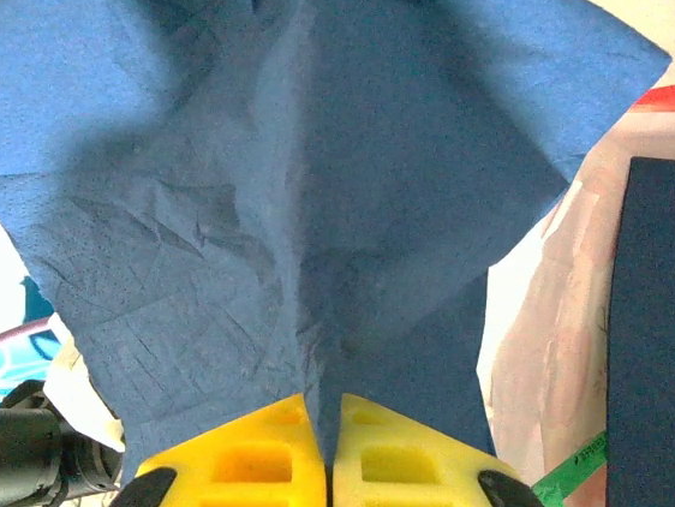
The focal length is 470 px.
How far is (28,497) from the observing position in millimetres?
263

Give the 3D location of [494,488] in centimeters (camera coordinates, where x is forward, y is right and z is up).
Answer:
(6.0, 2.0, -3.0)

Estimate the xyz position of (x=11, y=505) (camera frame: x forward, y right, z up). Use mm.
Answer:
(256, -182, -140)

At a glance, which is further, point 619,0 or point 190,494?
point 619,0

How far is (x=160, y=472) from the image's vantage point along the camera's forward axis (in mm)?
62

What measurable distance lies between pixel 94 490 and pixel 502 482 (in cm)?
30.6

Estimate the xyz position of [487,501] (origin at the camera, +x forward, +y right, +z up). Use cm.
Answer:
(5.8, 1.8, -3.0)

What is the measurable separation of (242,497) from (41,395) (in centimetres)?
34.6

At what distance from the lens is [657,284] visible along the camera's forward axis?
0.385 m

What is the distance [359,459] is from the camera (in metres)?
0.069

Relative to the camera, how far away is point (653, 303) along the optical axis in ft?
1.257

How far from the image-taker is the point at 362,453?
0.228ft

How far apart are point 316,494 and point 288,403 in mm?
27

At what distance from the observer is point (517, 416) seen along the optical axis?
46.2 centimetres

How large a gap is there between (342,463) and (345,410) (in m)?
0.017

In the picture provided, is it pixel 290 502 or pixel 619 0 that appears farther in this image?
pixel 619 0

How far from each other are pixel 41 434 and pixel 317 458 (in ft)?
0.908

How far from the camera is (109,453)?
275 mm

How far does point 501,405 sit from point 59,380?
0.399 m

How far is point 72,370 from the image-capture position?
0.225 meters
